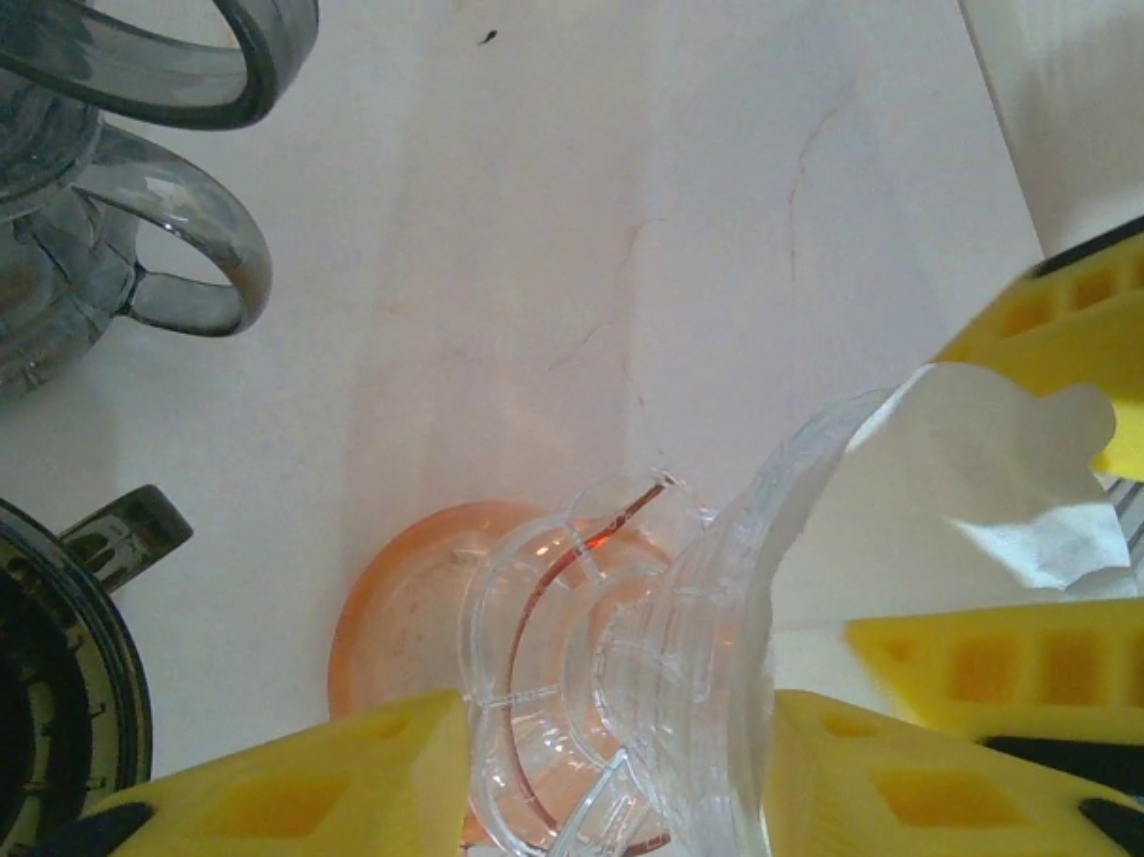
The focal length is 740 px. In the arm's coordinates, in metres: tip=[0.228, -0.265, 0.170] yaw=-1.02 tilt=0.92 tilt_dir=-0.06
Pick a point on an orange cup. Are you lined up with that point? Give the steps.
Orange cup: at (387, 624)
Spot straight below the gripper: (300, 685)
Gap right in the image ≈ 0.023 m
Gap up in the image ≈ 0.018 m
Image right, in the arm's axes = (cos(yaw), sin(yaw)) = (cos(-1.02), sin(-1.02)) = (0.523, -0.852)
Image up, in the arm's axes = (-sin(yaw), cos(yaw)) = (0.852, 0.523)
Move = gap right · image right + gap up · image up = 0.023 · (0.523, -0.852) + 0.018 · (0.852, 0.523) = (0.027, -0.010) m
New position = tip + move = (0.228, -0.265) + (0.027, -0.010) = (0.255, -0.275) m
Length of the move = √(0.027² + (-0.010)²) = 0.029 m
Lined up (within 0.02 m)? 0.029 ≥ 0.02, so no
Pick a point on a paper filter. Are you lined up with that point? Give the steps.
Paper filter: at (980, 473)
Spot straight below the gripper: (300, 685)
Gap right in the image ≈ 0.070 m
Gap up in the image ≈ 0.039 m
Image right, in the arm's axes = (cos(yaw), sin(yaw)) = (cos(-1.02), sin(-1.02)) = (0.523, -0.852)
Image up, in the arm's axes = (-sin(yaw), cos(yaw)) = (0.852, 0.523)
Move = gap right · image right + gap up · image up = 0.070 · (0.523, -0.852) + 0.039 · (0.852, 0.523) = (0.070, -0.039) m
New position = tip + move = (0.228, -0.265) + (0.070, -0.039) = (0.298, -0.304) m
Length of the move = √(0.070² + (-0.039)²) = 0.080 m
Lined up (within 0.02 m)? 0.080 ≥ 0.02, so no
